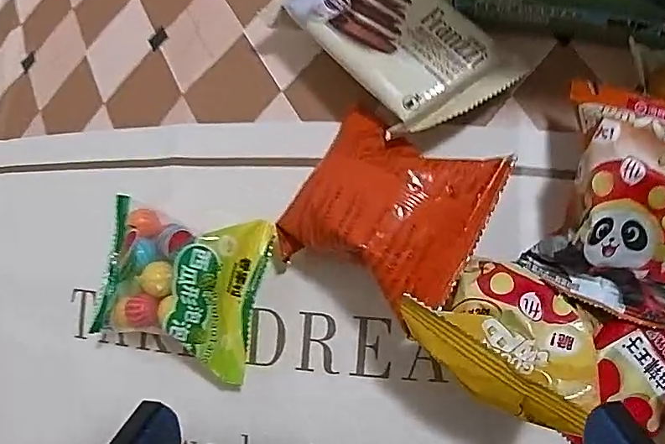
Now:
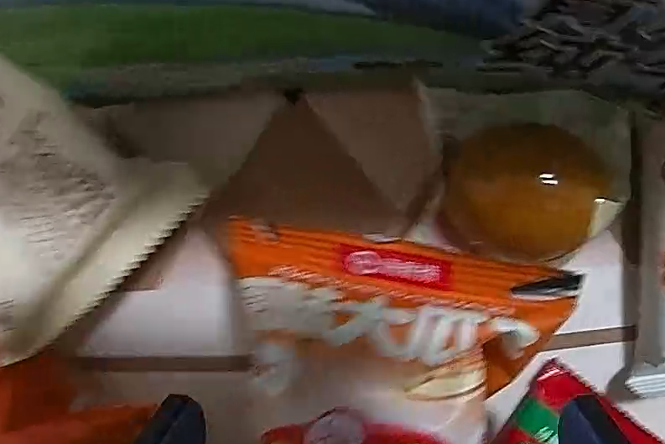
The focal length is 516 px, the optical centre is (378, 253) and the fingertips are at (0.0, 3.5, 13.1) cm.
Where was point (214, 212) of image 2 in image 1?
[524, 89]
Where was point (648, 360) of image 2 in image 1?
out of view
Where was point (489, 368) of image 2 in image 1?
out of view
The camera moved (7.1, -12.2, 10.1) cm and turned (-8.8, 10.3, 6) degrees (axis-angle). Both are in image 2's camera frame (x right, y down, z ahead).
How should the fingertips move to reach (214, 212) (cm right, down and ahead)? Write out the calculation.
Match in image 1: (524, 89)
Lens distortion: too large to triangulate
Depth ≈ 14.9 cm
Right of the camera ≈ -4.9 cm
Down from the camera ≈ -1.2 cm
Offset = (right, down, depth) - fingertips = (-4.9, -1.2, 14.9) - (0.0, 3.5, 13.1) = (-4.9, -4.7, 1.8) cm
Is that point where the fingertips would close? no
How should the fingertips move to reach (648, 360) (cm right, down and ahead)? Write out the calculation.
Match in image 1: out of view, so can't triangulate
Depth ≈ 14.9 cm
Right of the camera ≈ 8.8 cm
Down from the camera ≈ 3.5 cm
Offset = (right, down, depth) - fingertips = (8.8, 3.5, 14.9) - (0.0, 3.5, 13.1) = (8.8, 0.0, 1.8) cm
Is that point where the fingertips would close? no
